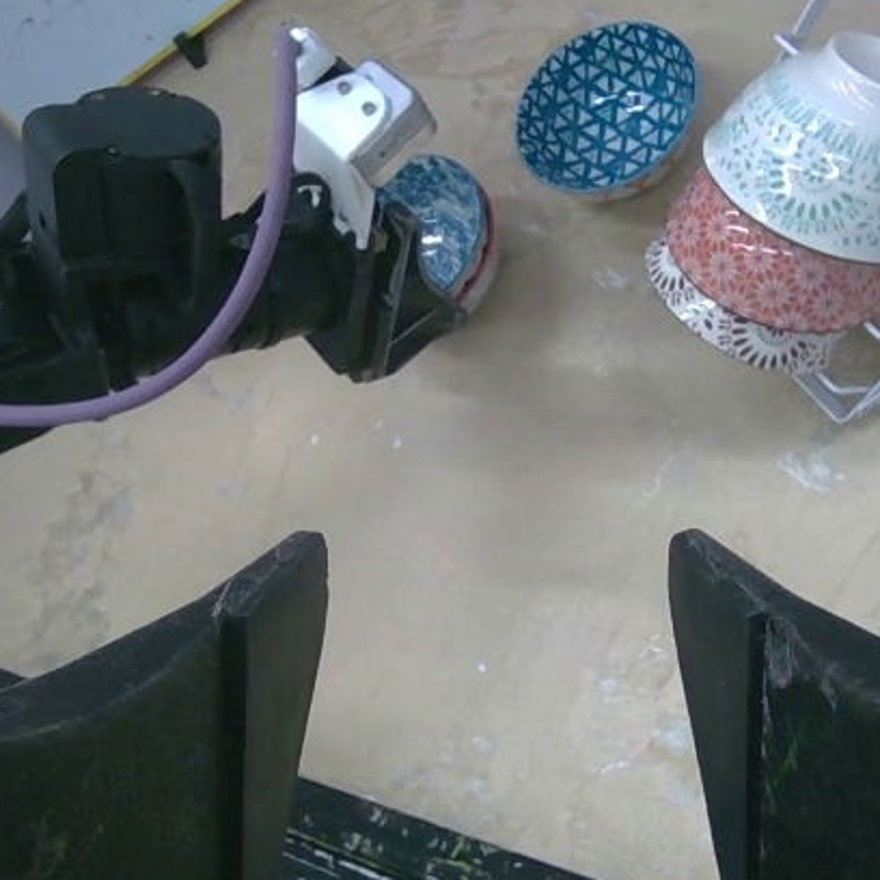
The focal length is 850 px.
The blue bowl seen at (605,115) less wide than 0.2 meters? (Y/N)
Y
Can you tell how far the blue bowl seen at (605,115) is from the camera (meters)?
0.558 meters
